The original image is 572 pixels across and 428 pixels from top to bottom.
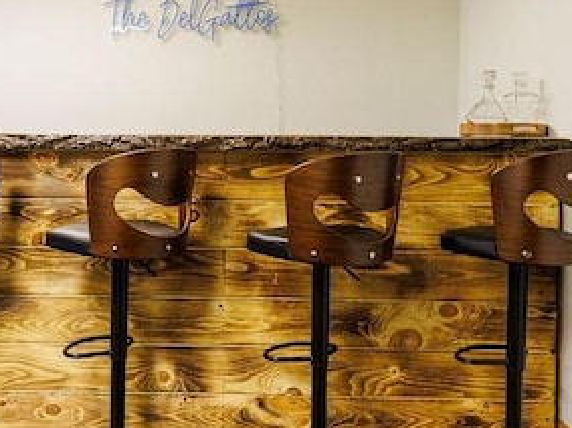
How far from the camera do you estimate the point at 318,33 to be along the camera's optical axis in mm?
4474

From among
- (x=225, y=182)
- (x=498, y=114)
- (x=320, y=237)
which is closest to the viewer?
(x=320, y=237)

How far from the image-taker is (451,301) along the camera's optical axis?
3.15 m

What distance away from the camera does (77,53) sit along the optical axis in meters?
4.32

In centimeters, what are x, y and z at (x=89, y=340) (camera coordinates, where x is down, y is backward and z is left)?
(47, -272, 74)

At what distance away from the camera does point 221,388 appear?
307cm

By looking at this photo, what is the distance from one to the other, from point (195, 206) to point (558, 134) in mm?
1586

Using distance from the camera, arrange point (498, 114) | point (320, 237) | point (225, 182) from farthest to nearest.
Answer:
point (498, 114) → point (225, 182) → point (320, 237)

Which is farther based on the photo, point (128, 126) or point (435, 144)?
point (128, 126)

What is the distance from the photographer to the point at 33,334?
2933mm

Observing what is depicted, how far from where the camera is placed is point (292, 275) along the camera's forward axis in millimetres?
3056

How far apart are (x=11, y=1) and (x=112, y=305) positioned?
251 centimetres

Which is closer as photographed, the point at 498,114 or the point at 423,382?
the point at 423,382

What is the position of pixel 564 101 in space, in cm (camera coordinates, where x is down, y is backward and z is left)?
(-48, -327, -114)

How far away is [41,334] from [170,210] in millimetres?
734

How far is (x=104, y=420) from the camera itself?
9.95 feet

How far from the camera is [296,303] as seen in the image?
3062 millimetres

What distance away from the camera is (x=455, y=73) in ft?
15.1

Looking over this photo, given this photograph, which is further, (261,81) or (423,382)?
(261,81)

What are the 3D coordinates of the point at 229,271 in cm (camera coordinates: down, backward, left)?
(23, -302, 24)

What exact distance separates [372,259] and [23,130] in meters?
2.69

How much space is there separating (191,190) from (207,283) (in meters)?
0.55

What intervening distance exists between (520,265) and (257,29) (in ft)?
7.75
